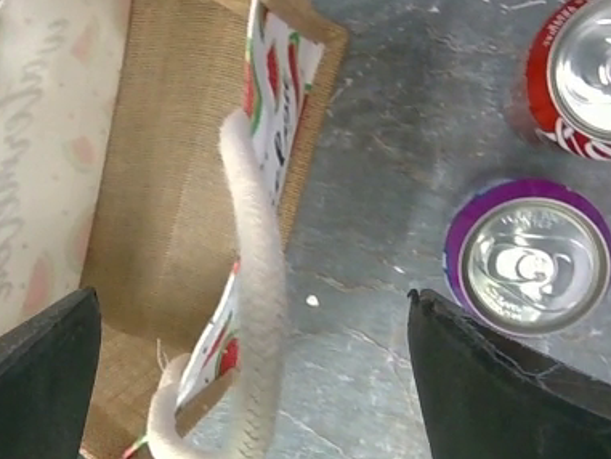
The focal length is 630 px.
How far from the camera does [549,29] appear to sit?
0.24 metres

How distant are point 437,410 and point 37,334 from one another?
0.08 meters

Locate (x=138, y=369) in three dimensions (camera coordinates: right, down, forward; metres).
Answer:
(-0.085, 0.071, 0.312)

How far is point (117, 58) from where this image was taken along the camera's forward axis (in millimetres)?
366

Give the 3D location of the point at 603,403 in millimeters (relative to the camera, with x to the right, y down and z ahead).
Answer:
(40, 23, 85)

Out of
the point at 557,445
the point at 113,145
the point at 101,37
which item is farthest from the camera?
the point at 113,145

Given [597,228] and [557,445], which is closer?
[557,445]

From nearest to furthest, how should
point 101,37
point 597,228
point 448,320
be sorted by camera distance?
point 448,320 → point 597,228 → point 101,37

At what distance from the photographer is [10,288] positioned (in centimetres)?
33.1

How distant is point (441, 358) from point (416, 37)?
0.863ft

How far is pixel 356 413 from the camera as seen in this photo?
0.39 meters

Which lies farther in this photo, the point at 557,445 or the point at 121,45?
the point at 121,45

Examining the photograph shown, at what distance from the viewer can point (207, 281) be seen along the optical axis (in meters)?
0.39

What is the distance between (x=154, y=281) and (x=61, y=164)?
9.6 cm

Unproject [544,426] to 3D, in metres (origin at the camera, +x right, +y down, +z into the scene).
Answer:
(0.030, 0.025, 0.081)

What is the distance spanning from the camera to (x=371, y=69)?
0.36m

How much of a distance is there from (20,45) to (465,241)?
21.3cm

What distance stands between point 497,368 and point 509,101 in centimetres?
27.4

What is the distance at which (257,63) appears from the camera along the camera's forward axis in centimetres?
22.5

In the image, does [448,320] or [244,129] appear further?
[244,129]

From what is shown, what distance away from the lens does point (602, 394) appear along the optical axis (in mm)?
90

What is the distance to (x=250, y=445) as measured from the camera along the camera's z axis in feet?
0.49

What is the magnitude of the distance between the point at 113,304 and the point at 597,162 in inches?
11.80
